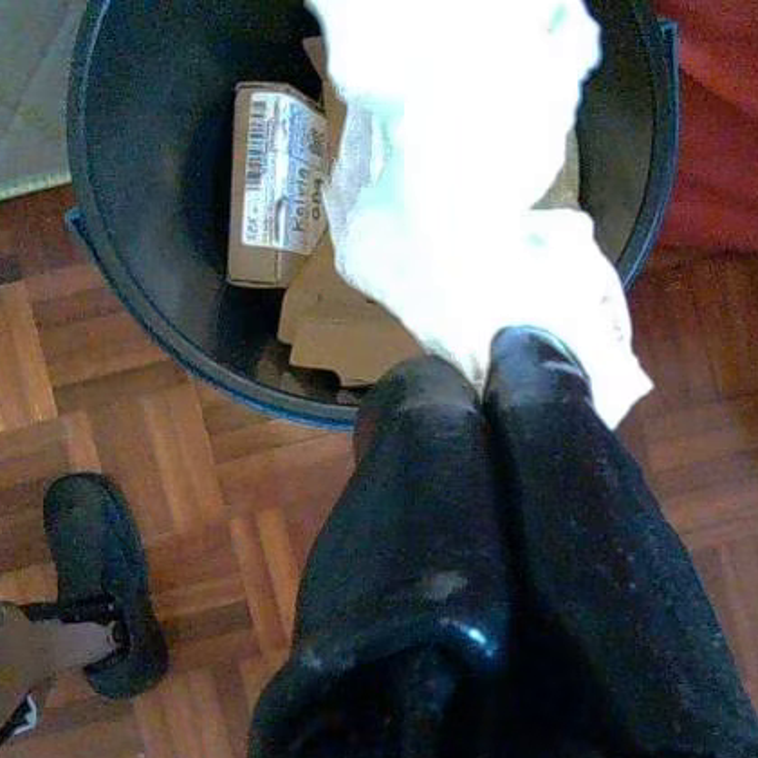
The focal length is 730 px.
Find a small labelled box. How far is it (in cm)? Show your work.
Location: (277, 181)
Endpoints: (274, 288), (283, 83)
Apparent size = sqrt((283 - 274)**2 + (288 - 83)**2) = 205 px
True size ~ 13.1 cm
Distance = focal length * true size / apparent size = 730 * 13.1 / 205 = 46.6 cm
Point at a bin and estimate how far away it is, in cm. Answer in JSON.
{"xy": [121, 201], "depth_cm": 37.5}
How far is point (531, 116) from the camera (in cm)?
10.7
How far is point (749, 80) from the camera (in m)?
0.381
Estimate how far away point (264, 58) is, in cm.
45.9
